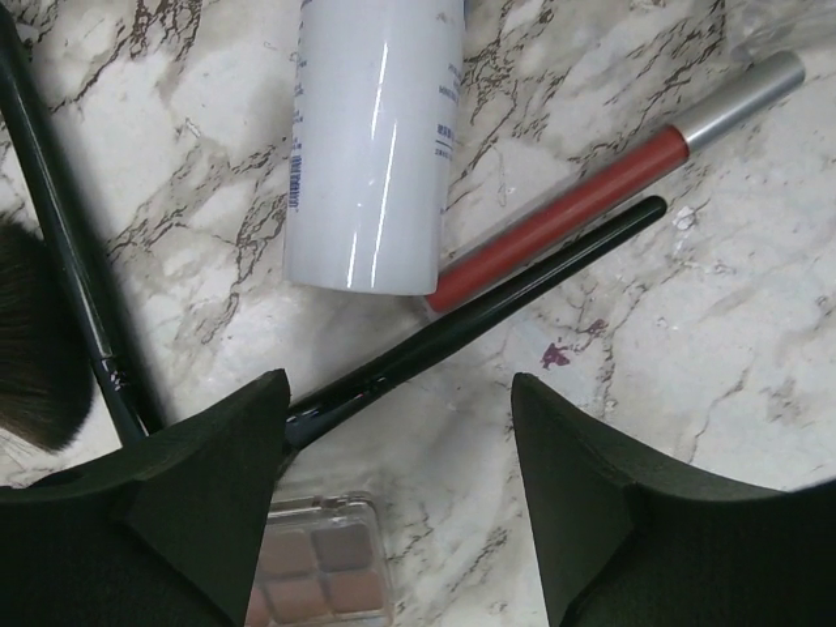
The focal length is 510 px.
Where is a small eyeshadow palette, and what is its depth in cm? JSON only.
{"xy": [320, 562], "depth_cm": 17.7}
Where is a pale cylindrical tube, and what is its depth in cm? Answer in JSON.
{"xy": [372, 144], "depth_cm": 12.4}
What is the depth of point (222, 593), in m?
0.10
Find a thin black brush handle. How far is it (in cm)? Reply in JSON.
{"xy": [523, 288], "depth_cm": 16.4}
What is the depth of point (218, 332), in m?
0.17
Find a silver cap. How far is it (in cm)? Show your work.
Location: (745, 99)
Endpoints: (730, 82), (750, 115)
Size in the image = √((750 - 730)² + (115 - 82)²) = 39 px
Actual size ≈ 1.2 cm
Depth = focal length · actual size / size in the image = 510 · 1.2 / 39 = 15.7 cm
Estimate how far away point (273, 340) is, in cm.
17.3
